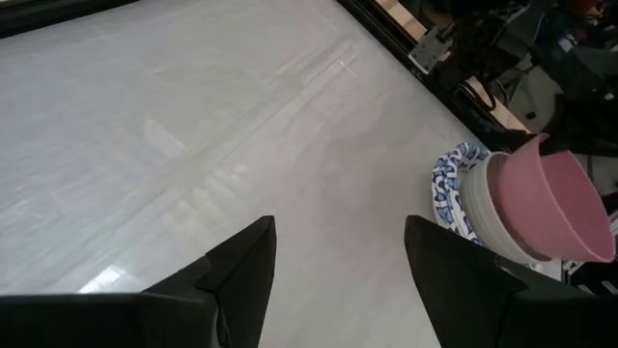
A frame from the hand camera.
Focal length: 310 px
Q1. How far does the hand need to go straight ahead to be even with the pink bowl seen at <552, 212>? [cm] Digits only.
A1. 19.3

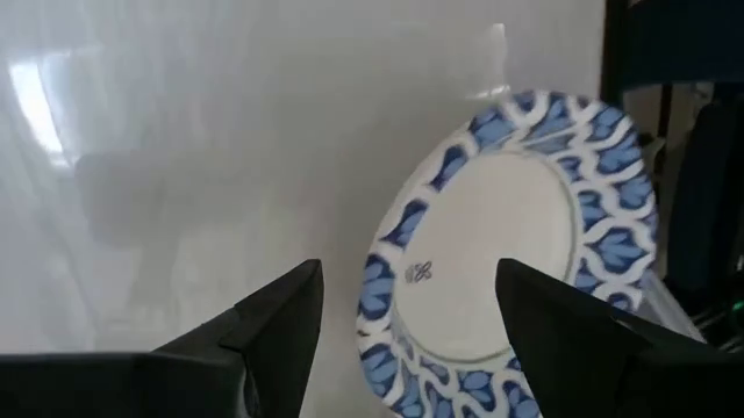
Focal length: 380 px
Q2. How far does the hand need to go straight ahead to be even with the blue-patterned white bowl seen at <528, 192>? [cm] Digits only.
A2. 10.6

